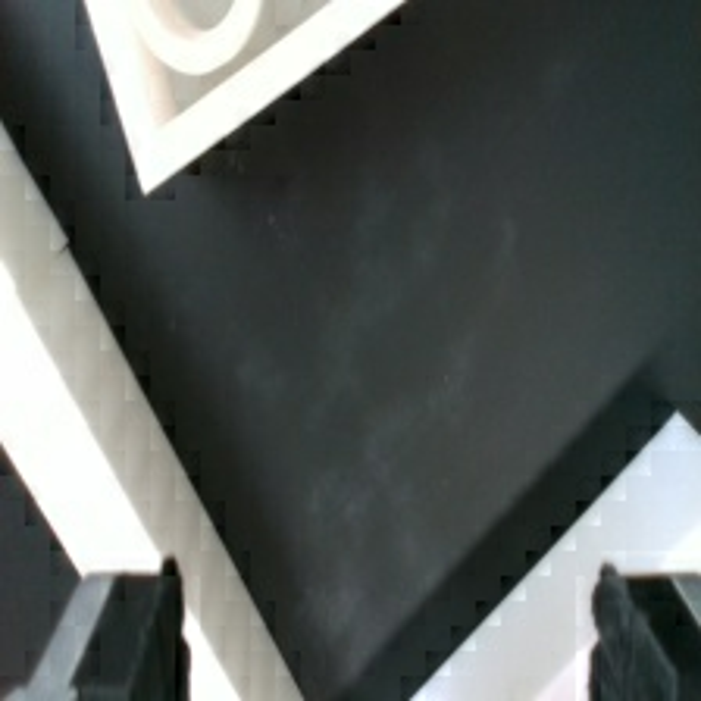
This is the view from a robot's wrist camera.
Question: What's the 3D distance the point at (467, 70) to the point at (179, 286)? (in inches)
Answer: About 3.8 in

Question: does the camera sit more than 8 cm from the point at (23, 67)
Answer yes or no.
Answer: Yes

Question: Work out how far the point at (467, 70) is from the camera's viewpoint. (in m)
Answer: About 0.150 m

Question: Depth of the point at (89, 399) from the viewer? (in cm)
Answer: About 13.6 cm

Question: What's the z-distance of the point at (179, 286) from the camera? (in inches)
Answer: About 6.1 in

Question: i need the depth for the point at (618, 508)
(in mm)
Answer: About 173 mm

